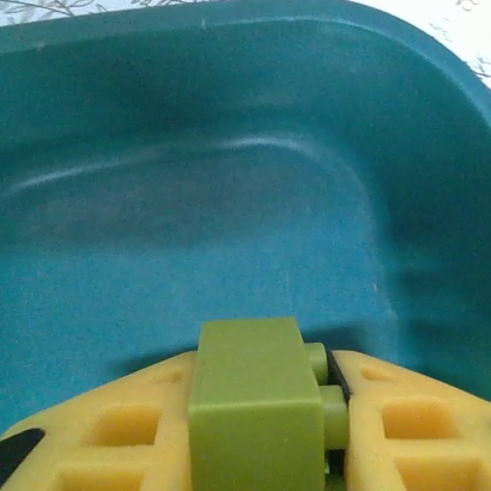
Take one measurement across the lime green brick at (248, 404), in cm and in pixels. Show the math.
True span ≈ 1.9 cm
Opposite edges: (189, 404), (323, 404)
Span in the image = 323 − 189 = 134 px
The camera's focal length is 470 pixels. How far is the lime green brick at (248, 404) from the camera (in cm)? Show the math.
Depth = focal length × true span ÷ span in the image = 470 × 1.9 ÷ 134 = 6.7 cm
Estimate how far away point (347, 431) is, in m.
0.066
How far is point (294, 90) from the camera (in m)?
0.126
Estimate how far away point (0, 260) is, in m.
0.141
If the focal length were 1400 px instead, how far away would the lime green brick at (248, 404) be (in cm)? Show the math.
Depth = focal length × true span ÷ span in the image = 1400 × 1.9 ÷ 134 = 19.9 cm
